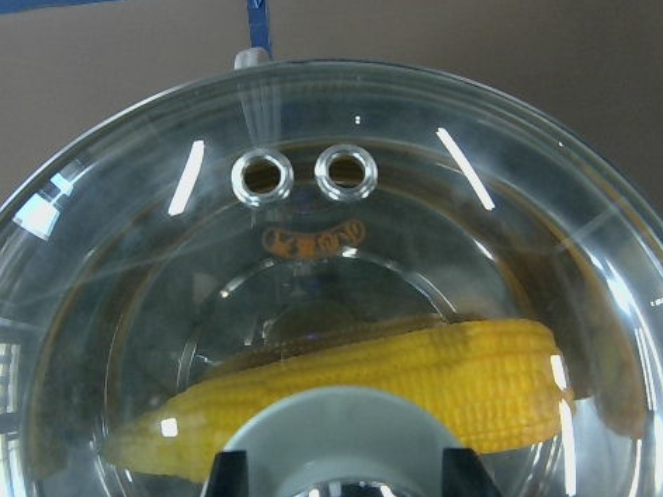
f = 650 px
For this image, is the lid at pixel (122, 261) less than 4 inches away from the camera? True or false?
false
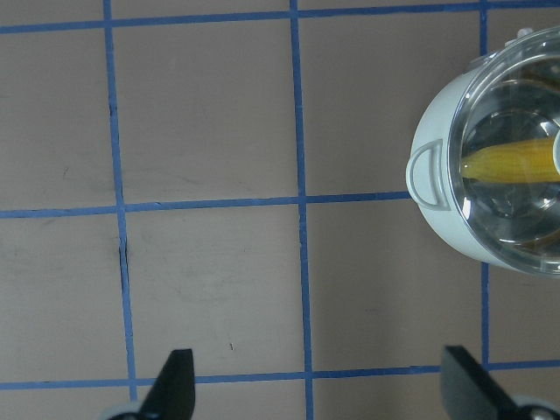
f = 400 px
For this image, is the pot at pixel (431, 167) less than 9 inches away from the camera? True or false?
false
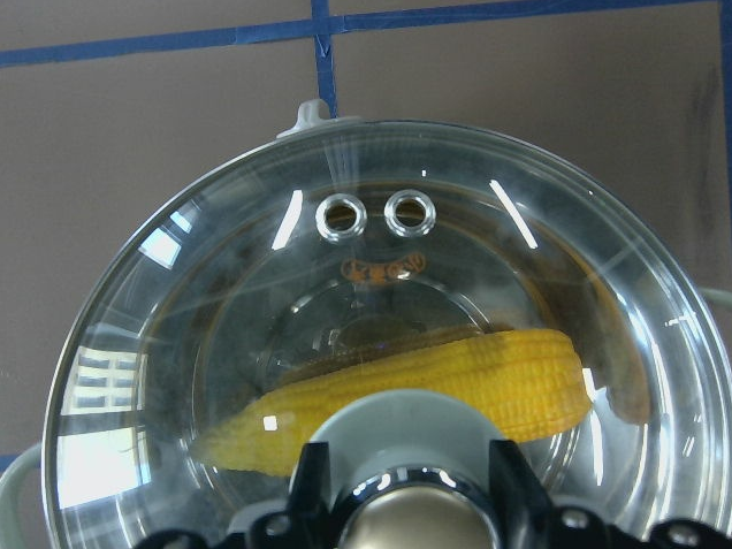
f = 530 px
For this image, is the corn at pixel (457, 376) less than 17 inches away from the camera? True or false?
true
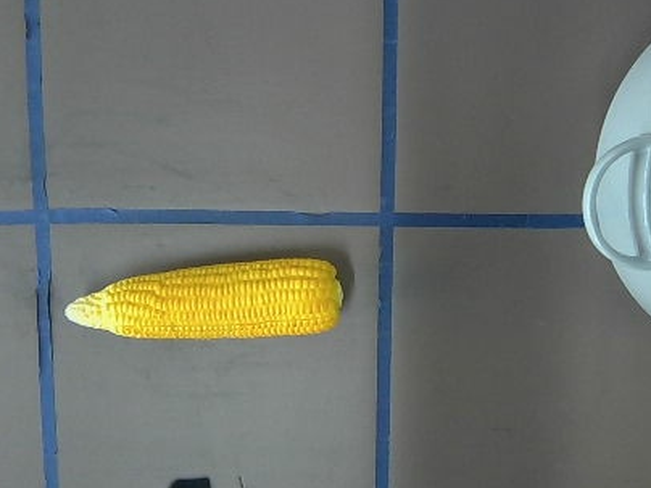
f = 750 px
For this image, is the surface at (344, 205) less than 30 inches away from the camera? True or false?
true
